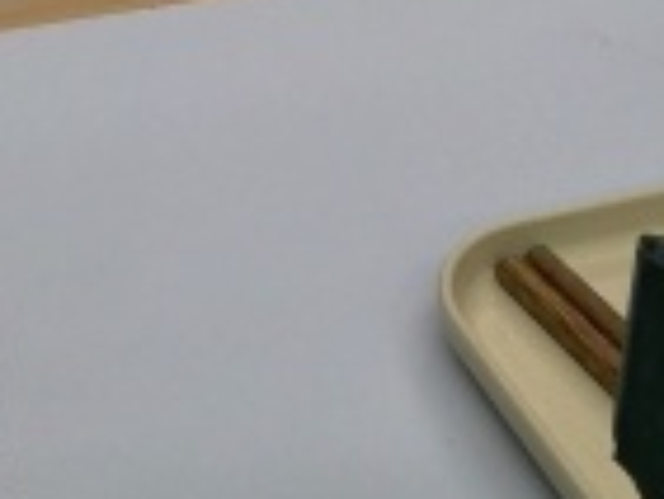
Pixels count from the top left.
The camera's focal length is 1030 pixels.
**Question:** Has pixel (223, 242) got more than 39 cm of space between it and the camera?
A) Yes B) No
**Answer:** B

**Question:** If you measured from the camera, would pixel (157, 346) or pixel (105, 110) be closer?
A) pixel (157, 346) B) pixel (105, 110)
**Answer:** A

**Question:** the depth at pixel (459, 233)?
A) 44.8 cm B) 28.8 cm
**Answer:** B

